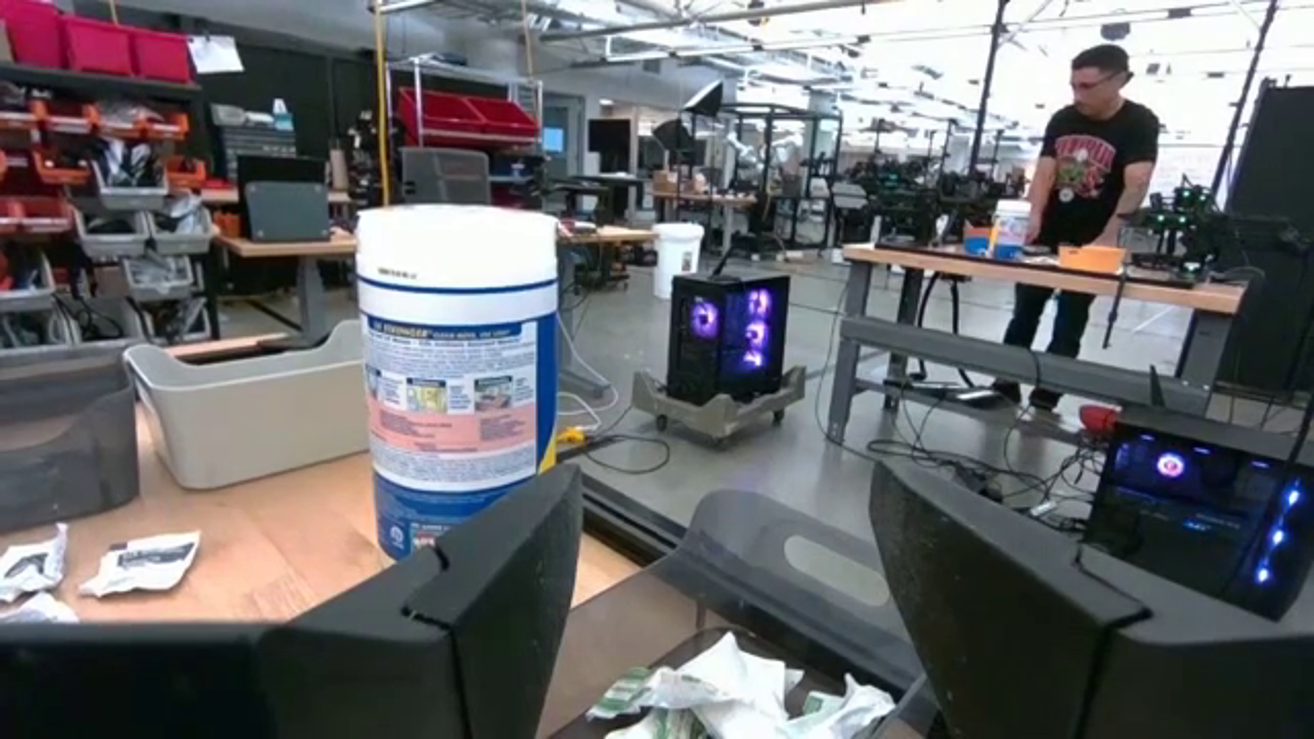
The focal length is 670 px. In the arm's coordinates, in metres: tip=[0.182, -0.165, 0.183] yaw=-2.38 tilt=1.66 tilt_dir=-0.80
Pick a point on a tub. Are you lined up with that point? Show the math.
Tub: at (456, 378)
Spot straight below the gripper: below the picture
Gap right in the picture ≈ -0.116 m
Gap up in the picture ≈ 0.239 m
Picture right, in the arm's axes = (cos(yaw), sin(yaw)) = (cos(-2.38), sin(-2.38)) = (-0.724, -0.690)
Picture up, in the arm's axes = (-sin(yaw), cos(yaw)) = (0.690, -0.724)
Move = gap right × picture right + gap up × picture up = -0.116 × (-0.724, -0.690) + 0.239 × (0.690, -0.724) = (0.249, -0.093) m
Goal = tip + move = (0.182, -0.165) + (0.249, -0.093) = (0.431, -0.258) m
Length of the move = √(0.249² + (-0.093)²) = 0.266 m
Lined up (within 0.02 m)? 0.266 ≥ 0.02, so no
